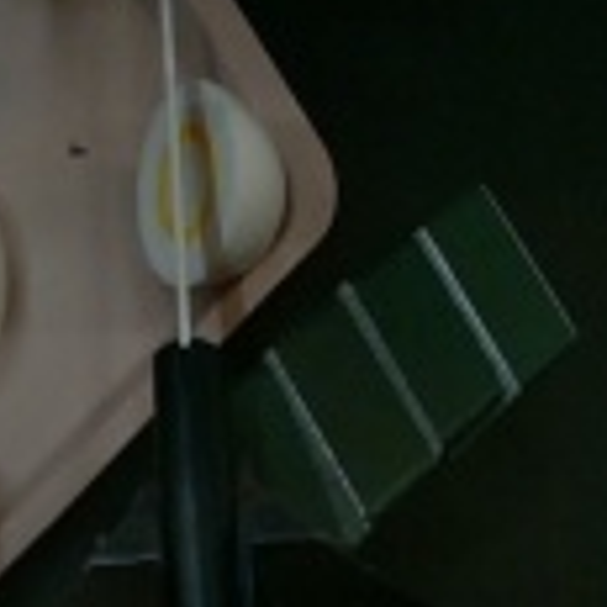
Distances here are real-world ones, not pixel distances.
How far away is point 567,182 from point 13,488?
0.619 feet

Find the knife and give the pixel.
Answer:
(182,409)

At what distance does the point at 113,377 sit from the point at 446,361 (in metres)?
0.09

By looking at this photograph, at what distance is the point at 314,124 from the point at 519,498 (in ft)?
0.34

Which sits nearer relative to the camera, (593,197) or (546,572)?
(546,572)

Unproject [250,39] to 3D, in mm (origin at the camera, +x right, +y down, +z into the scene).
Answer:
(-17, -62, 267)

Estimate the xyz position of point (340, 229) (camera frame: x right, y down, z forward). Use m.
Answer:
(0.010, -0.016, 0.257)

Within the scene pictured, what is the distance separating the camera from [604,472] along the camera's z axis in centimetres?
25.1

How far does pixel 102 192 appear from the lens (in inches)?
9.43

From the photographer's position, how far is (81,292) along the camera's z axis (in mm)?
227

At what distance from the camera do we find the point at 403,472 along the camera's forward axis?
7.66 inches

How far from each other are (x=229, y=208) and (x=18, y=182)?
0.07 meters

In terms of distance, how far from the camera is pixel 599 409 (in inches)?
10.16

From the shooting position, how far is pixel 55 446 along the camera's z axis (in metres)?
0.21

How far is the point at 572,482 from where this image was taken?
247 mm

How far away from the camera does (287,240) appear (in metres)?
0.24
